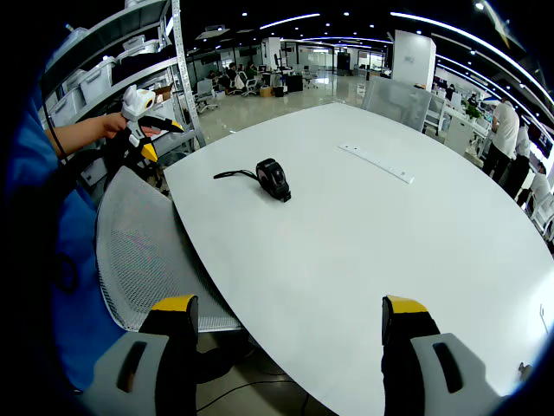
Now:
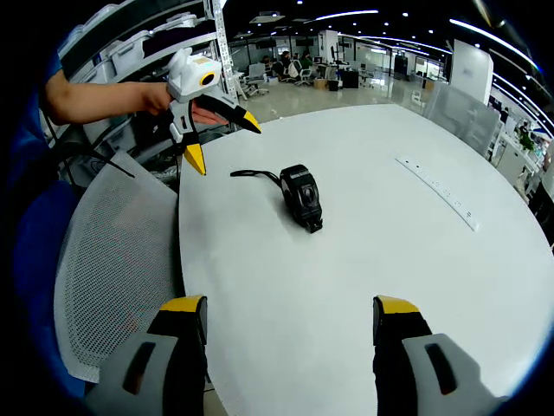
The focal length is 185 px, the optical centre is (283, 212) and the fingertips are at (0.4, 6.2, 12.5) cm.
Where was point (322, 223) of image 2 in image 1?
[290, 194]
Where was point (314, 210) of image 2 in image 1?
[283, 186]
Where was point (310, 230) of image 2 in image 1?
[283, 200]
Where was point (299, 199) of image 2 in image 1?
[273, 180]
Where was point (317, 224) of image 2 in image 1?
[287, 196]
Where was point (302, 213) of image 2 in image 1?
[276, 189]
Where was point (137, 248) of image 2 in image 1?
[154, 234]
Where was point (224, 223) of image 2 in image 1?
[219, 209]
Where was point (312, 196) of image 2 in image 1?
[281, 176]
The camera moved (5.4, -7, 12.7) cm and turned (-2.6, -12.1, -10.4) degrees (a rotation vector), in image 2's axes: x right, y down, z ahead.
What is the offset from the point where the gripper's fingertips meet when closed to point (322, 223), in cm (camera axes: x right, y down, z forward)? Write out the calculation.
Match in image 1: (290, 194)
Lens distortion: small
Without the rotation = (290, 194) rotated by (2.6, 12.1, 10.4) degrees = (334, 190)
Shift in y = 190 - 223 = -33 px
Pixels from centre = 190 - 212 = -22 px
Depth = (focal length · move down - pixels from centre · move ahead) / shift = (185 · (-7) - (-22) · 12.7) / (-33) = (-1295 - (-279.4)) / (-33) = -1015.6 / (-33) = 30.8 cm
Right of the camera = (x - centre x) · depth / focal length = (322 - 283) · 30.8 / 185 = 6.5 cm
Down from the camera = (y - centre y) · depth / focal length = (223 - 212) · 30.8 / 185 = 1.8 cm
Offset = (right, down, depth) - fingertips = (6.5, 1.8, 30.8) - (0.4, 6.2, 12.5) = (6.1, -4.4, 18.3) cm
Between the fingers? no
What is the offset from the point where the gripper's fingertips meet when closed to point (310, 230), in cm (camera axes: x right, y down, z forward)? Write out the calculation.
Match in image 1: (283, 200)
Lens distortion: small
Without the rotation = (283, 200) rotated by (2.6, 12.1, 10.4) degrees = (326, 195)
Shift in y = 195 - 230 = -35 px
Pixels from centre = 195 - 212 = -17 px
Depth = (focal length · move down - pixels from centre · move ahead) / shift = (185 · (-7) - (-17) · 12.7) / (-35) = (-1295 - (-215.9)) / (-35) = -1079.1 / (-35) = 30.8 cm
Right of the camera = (x - centre x) · depth / focal length = (310 - 283) · 30.8 / 185 = 4.5 cm
Down from the camera = (y - centre y) · depth / focal length = (230 - 212) · 30.8 / 185 = 3.0 cm
Offset = (right, down, depth) - fingertips = (4.5, 3.0, 30.8) - (0.4, 6.2, 12.5) = (4.1, -3.2, 18.3) cm
Between the fingers? no
